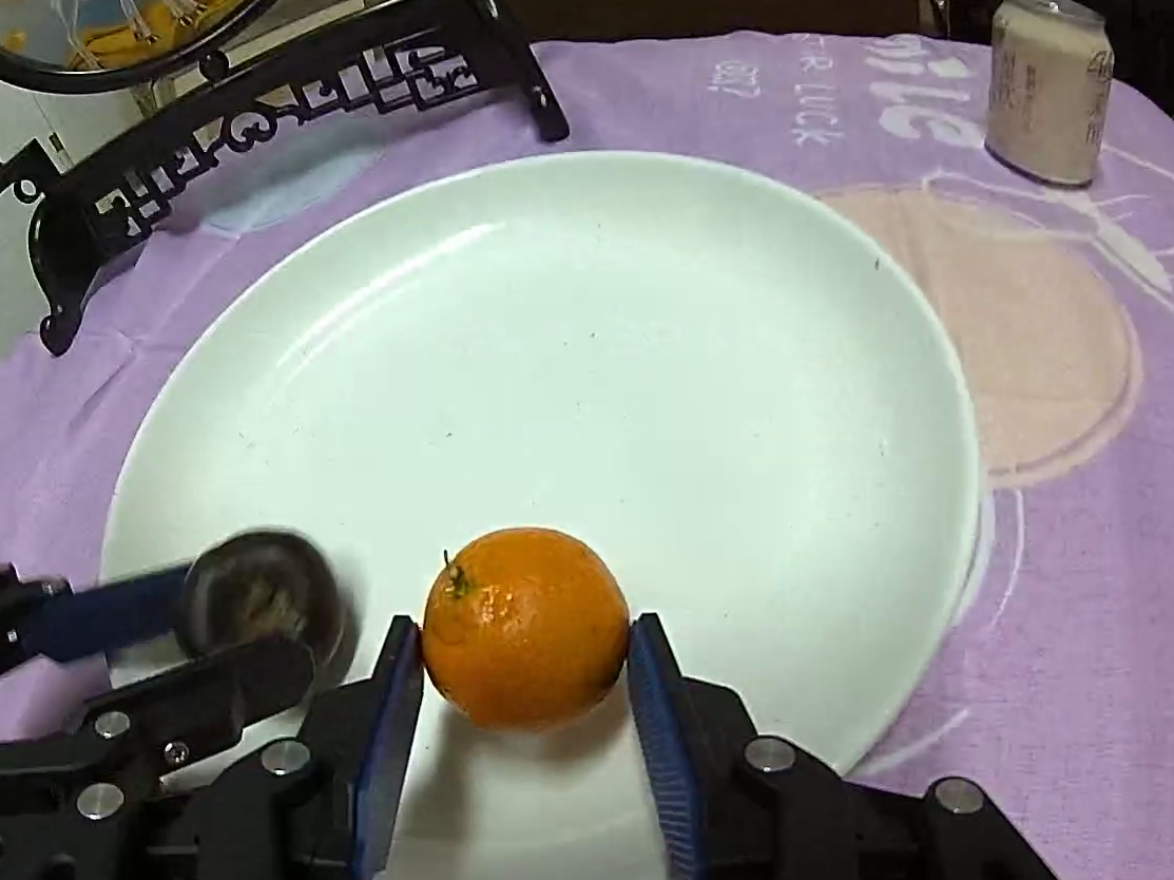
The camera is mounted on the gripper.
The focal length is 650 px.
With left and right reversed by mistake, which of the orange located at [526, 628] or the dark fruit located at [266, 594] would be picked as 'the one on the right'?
The dark fruit.
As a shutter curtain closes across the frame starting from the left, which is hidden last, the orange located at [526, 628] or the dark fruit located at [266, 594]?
The orange.
